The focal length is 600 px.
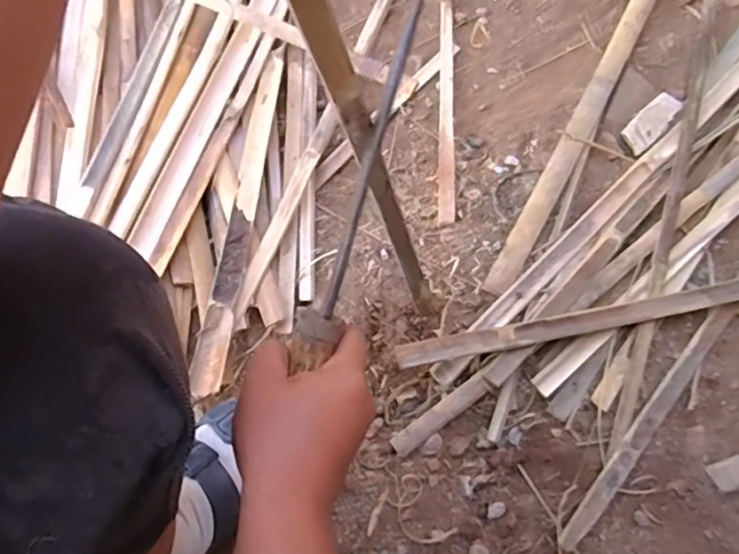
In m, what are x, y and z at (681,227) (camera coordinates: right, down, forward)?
(0.403, -0.064, 0.769)

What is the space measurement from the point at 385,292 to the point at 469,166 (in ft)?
0.700

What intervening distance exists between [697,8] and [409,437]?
78.2 cm

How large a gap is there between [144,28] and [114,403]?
2.122 ft

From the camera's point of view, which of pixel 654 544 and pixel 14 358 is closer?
pixel 14 358

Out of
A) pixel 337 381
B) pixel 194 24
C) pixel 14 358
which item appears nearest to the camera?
pixel 14 358

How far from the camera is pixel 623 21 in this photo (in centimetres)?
87.0

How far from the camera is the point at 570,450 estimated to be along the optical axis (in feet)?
2.214

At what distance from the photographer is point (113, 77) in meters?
0.733

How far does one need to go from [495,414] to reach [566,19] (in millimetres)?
592

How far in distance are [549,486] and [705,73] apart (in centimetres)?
63.4

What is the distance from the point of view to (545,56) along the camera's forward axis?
0.855 m

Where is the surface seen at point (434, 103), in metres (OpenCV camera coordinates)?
(0.089, -0.238, 0.817)

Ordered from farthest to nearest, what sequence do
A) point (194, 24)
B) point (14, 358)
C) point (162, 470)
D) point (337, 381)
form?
point (194, 24) → point (337, 381) → point (162, 470) → point (14, 358)

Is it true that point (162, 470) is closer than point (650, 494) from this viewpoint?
Yes

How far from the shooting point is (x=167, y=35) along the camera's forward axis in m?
0.756

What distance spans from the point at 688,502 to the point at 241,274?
1.846 ft

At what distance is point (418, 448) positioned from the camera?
2.126 ft

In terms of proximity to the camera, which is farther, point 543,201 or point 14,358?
point 543,201

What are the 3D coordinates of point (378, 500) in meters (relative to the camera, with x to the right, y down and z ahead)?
(0.010, 0.235, 0.628)

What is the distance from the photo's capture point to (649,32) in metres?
0.886

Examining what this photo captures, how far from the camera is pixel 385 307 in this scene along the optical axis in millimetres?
708

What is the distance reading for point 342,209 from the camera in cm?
75.3
